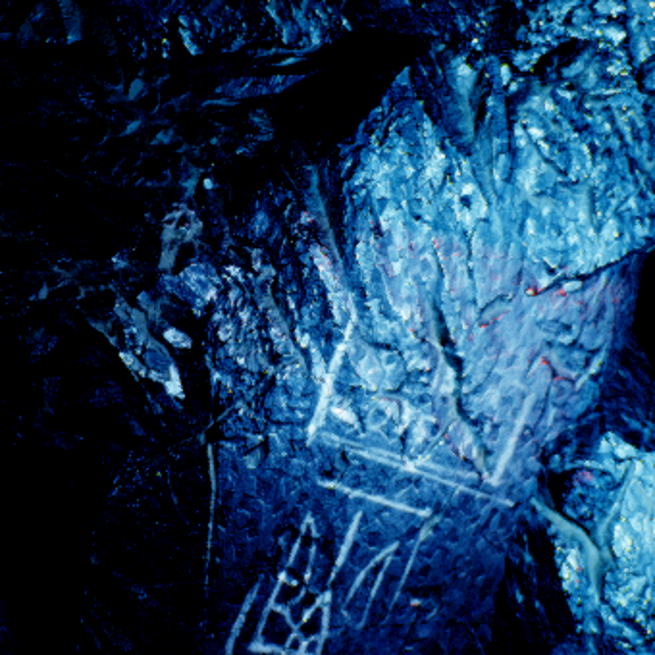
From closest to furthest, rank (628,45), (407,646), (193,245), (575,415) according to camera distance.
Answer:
1. (193,245)
2. (628,45)
3. (407,646)
4. (575,415)

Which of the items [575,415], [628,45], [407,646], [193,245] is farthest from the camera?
[575,415]

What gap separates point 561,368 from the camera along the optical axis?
3787 millimetres

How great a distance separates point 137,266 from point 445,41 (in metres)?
1.85

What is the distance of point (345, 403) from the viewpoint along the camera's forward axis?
10.3 feet

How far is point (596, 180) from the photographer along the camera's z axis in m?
3.37

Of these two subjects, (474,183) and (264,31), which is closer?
(264,31)

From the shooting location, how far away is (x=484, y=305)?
11.1 feet

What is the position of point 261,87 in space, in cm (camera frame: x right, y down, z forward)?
(-33, -119, 290)

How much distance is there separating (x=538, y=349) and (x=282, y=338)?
156 cm

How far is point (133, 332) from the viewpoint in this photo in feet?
8.74

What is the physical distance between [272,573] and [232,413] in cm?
85

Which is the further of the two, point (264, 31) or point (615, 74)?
point (615, 74)

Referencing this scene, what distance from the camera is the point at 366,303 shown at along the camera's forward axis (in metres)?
3.07

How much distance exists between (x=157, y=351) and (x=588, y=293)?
7.93 feet

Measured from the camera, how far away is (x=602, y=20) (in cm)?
284

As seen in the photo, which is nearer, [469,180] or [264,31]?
[264,31]

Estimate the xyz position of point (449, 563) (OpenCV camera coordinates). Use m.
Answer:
(0.63, 1.25, 3.65)

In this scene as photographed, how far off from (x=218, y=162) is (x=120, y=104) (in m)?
0.56

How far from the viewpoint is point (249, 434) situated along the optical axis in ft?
9.66

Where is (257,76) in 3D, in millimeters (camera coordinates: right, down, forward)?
(-350, -1240, 2877)

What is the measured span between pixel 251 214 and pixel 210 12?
1010 millimetres

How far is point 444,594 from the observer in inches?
145
